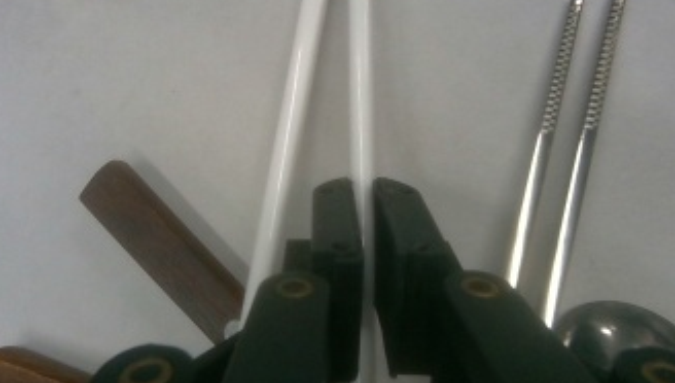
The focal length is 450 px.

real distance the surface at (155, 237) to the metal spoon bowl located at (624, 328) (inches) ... 4.6
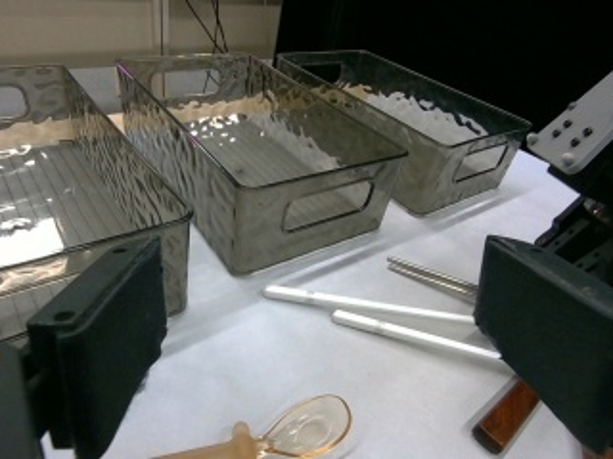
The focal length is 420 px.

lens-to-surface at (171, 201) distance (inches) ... 9.4
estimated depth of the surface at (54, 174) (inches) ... 13.9
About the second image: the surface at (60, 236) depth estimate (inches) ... 11.6
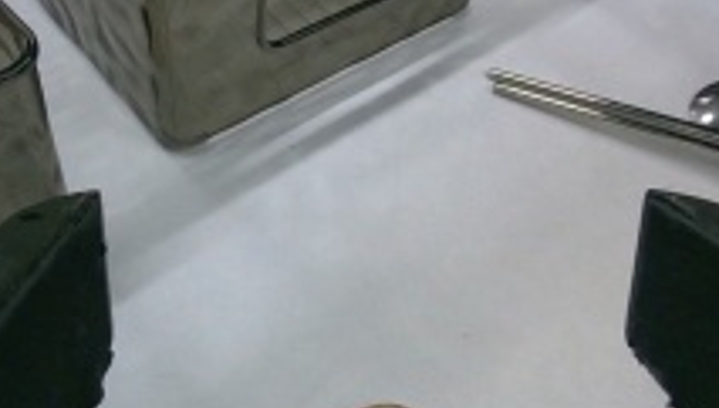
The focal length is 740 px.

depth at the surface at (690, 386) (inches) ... 3.6
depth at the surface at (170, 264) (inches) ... 8.7
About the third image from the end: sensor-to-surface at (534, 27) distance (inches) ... 4.8
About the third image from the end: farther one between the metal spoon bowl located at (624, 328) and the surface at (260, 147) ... surface at (260, 147)
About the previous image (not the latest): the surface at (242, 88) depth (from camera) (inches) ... 19.8
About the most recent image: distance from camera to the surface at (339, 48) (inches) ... 10.4
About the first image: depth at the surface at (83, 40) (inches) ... 5.7
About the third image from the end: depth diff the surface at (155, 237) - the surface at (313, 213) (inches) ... 1.3
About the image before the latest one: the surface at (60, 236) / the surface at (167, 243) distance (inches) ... 5.1
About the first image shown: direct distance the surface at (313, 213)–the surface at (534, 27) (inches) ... 3.3
